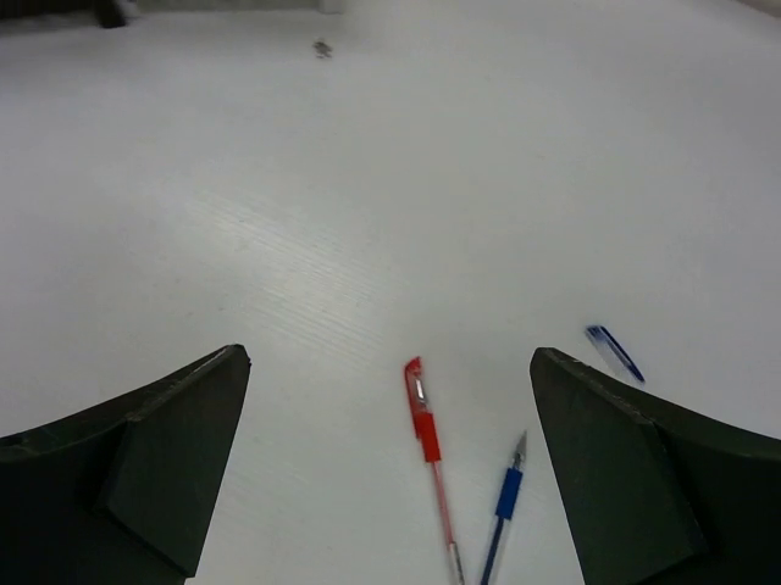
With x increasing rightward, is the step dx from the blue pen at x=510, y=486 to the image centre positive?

No

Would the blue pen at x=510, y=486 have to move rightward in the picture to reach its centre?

No

